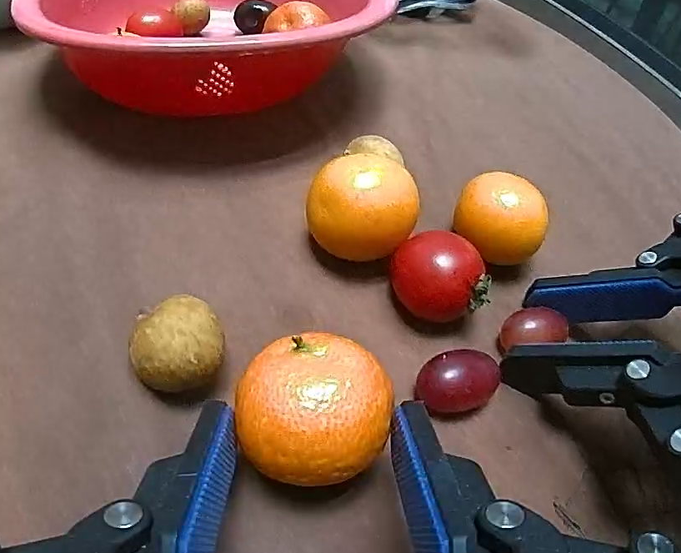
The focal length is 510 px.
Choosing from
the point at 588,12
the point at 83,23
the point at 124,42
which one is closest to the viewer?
the point at 124,42

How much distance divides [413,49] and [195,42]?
0.196 m

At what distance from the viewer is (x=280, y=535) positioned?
124 mm

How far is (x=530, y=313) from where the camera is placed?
0.170 metres

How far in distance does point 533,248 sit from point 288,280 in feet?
0.302

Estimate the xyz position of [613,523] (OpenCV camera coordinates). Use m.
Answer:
(0.091, 0.080, 0.137)

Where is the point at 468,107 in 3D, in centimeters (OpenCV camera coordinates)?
(7.5, -9.7, 28.0)

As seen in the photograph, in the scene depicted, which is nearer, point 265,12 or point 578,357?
point 578,357

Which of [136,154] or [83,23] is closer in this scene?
[136,154]

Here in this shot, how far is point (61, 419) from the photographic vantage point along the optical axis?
0.131 meters

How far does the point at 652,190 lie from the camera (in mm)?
270

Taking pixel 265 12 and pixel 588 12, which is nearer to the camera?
pixel 265 12

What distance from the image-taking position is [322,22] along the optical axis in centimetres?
25.1

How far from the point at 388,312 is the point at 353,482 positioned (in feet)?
0.203

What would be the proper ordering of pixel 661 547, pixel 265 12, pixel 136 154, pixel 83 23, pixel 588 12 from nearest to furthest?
pixel 661 547, pixel 136 154, pixel 83 23, pixel 265 12, pixel 588 12

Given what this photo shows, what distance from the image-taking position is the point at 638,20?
74.86 inches

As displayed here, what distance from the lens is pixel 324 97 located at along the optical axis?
0.850 feet

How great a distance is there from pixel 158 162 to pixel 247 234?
5.7cm

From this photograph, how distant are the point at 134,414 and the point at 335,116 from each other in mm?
174

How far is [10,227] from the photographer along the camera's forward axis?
17.2 centimetres

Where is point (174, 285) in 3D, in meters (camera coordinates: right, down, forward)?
(-0.056, 0.003, 0.169)

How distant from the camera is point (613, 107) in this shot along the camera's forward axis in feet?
1.094

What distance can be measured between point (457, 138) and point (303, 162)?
0.087m
